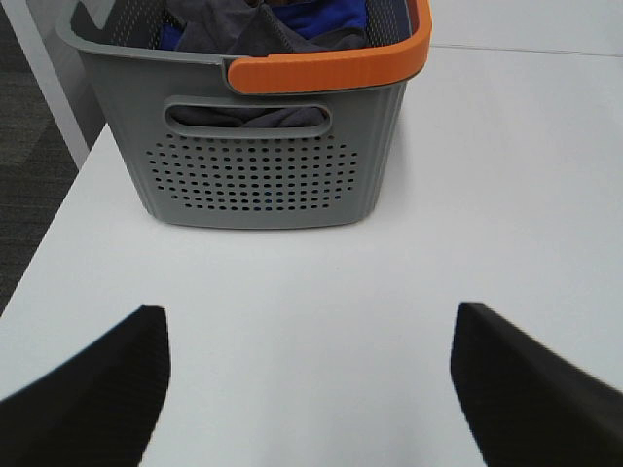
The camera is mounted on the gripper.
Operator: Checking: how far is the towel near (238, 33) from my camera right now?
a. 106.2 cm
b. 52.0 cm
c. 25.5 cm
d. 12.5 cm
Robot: b
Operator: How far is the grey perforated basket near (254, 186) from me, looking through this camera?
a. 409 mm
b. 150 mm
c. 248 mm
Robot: a
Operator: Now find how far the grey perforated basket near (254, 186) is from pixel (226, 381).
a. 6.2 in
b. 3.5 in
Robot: a
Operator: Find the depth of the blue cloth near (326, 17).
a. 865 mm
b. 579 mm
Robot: b
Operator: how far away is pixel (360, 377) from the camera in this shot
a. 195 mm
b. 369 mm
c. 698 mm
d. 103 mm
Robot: b
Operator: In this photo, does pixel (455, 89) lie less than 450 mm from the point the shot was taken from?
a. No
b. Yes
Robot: a
